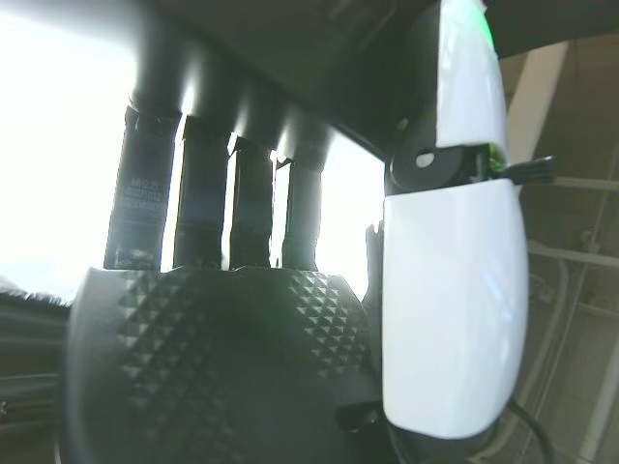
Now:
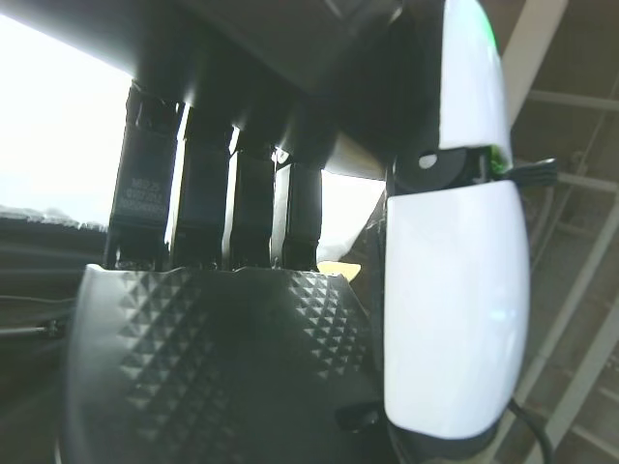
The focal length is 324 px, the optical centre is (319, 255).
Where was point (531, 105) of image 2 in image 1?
[532, 189]
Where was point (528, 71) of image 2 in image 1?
[524, 158]
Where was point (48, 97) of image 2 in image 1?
[4, 159]
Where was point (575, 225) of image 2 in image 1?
[597, 306]
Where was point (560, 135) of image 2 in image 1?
[565, 216]
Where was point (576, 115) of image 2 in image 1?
[579, 197]
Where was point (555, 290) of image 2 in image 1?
[587, 378]
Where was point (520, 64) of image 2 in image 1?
[516, 152]
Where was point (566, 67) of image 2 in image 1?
[561, 154]
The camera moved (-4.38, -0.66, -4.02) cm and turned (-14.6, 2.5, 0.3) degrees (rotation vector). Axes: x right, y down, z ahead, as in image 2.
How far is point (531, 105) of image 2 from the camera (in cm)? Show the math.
Match in image 1: (532, 189)
Lens distortion: small
With the camera's turn undone = (532, 189) rotated by (14.6, -2.5, -0.3) degrees = (530, 98)
Shift in y = 98 - 105 = -7 px, too small to triangulate
Depth by eye ≈ 197.5 cm
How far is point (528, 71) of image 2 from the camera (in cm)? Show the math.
Match in image 1: (524, 158)
Lens distortion: too large to triangulate
Depth by eye ≈ 175.7 cm
